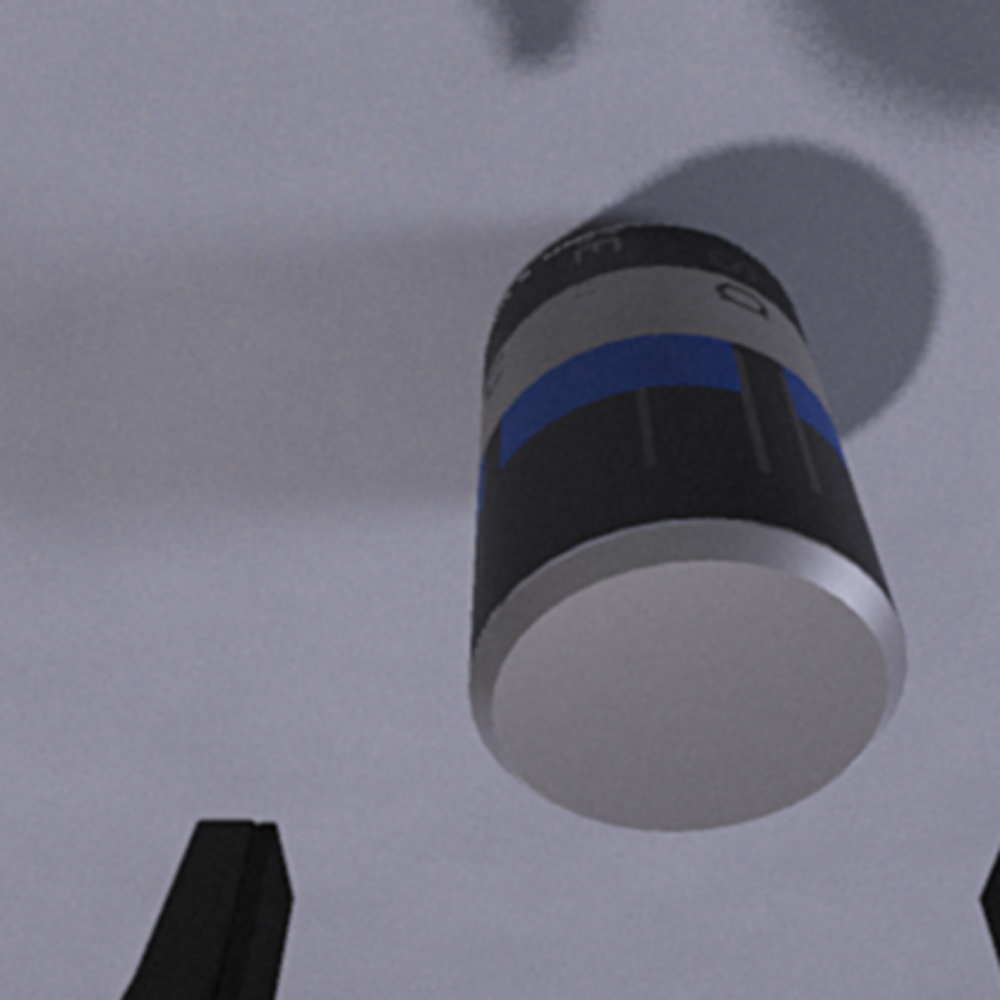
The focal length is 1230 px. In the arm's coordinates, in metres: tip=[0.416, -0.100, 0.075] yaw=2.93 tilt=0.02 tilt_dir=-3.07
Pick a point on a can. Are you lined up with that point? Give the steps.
Can: pixel (670, 543)
Spot straight below the gripper: (583, 177)
Offset right in the image: about 0.009 m
Offset up in the image: about -0.010 m
Image right, in the arm's axes = (cos(yaw), sin(yaw)) = (cos(2.93), sin(2.93)) = (-0.978, 0.210)
Image up, in the arm's axes = (-sin(yaw), cos(yaw)) = (-0.210, -0.978)
Move = offset right * image right + offset up * image up = 0.009 * (-0.978, 0.210) + (-0.010) * (-0.210, -0.978) = (-0.007, 0.012) m
New position = tip + move = (0.416, -0.100) + (-0.007, 0.012) = (0.409, -0.088) m
Length of the move = sqrt((-0.007)^2 + 0.012^2) = 0.014 m
Lined up (within 0.02 m)? 0.014 < 0.02, so yes
